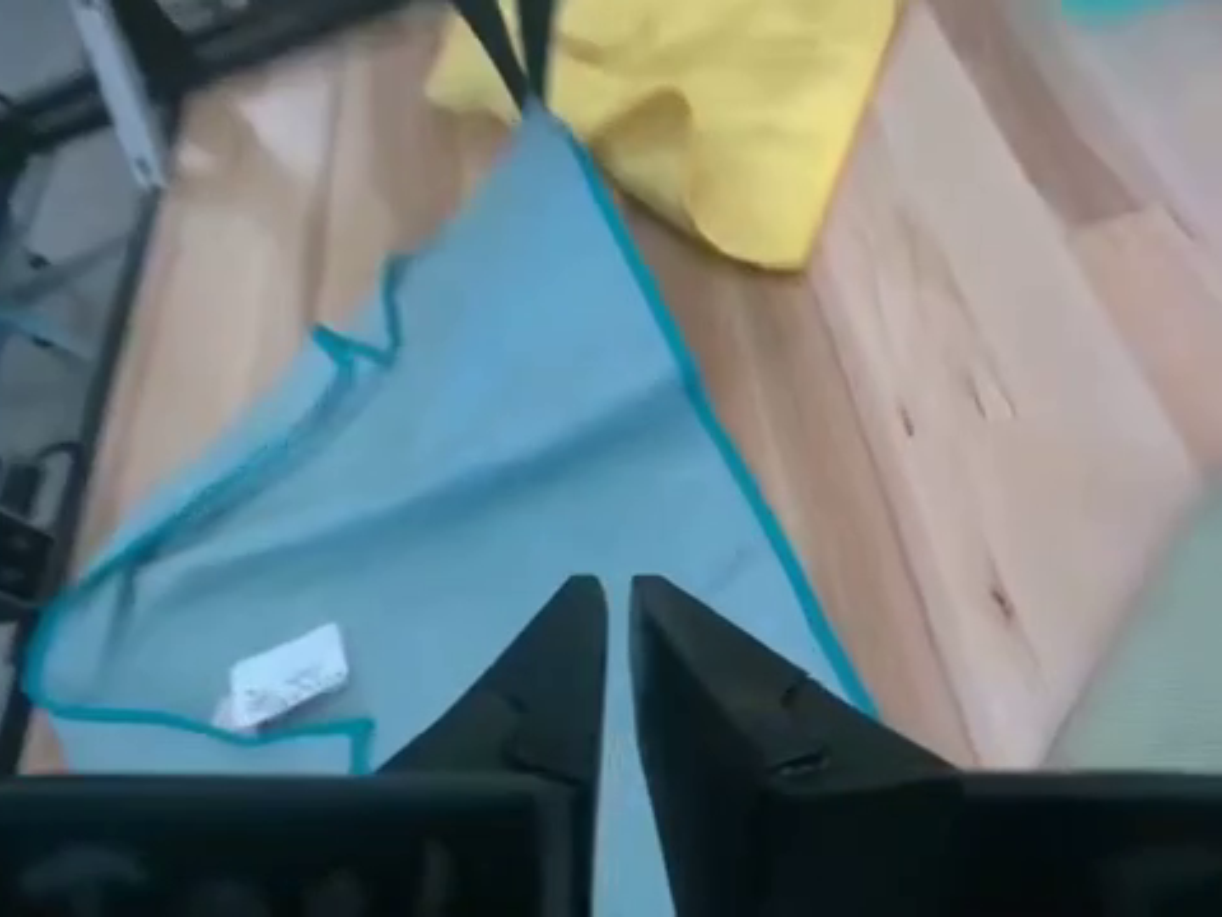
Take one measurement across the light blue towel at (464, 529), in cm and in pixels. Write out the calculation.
Real span ≈ 33.2 cm
Opposite edges: (62, 737), (709, 403)
Span in the image = √((709 - 62)² + (737 - 403)²) = 728 px
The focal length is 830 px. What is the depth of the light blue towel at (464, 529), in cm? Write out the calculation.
Distance from the camera = focal length × real span / span in the image = 830 × 33.2 / 728 = 37.9 cm
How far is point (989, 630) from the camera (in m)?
0.27
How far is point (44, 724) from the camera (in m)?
0.39
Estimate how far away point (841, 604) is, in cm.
29.3
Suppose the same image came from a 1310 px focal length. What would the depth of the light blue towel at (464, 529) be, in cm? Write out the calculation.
Distance from the camera = focal length × real span / span in the image = 1310 × 33.2 / 728 = 59.7 cm
